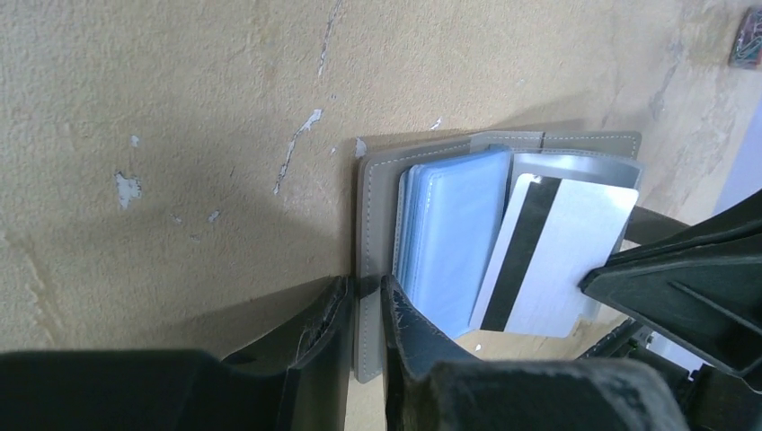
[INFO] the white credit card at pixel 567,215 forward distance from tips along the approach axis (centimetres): 3.6
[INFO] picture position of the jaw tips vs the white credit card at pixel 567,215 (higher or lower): lower
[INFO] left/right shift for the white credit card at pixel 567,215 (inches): right: 3.5
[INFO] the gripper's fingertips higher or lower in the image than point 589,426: higher
